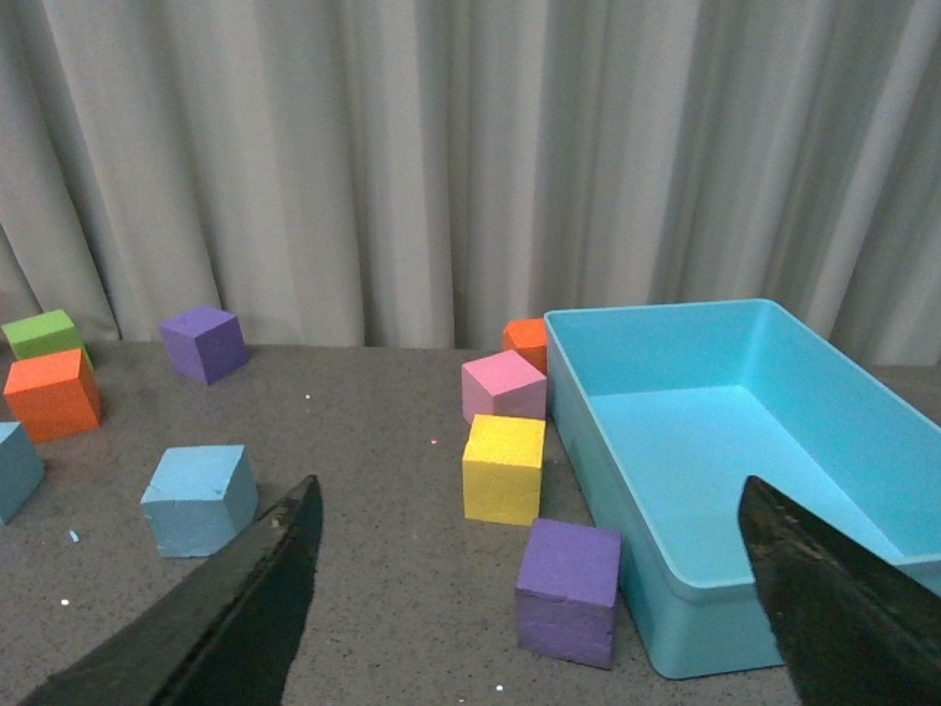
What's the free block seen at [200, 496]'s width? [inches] 3.4 in
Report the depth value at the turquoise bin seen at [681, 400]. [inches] 24.4 in
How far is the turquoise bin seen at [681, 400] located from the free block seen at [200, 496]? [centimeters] 46.7 cm
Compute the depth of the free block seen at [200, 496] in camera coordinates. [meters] 0.413 m
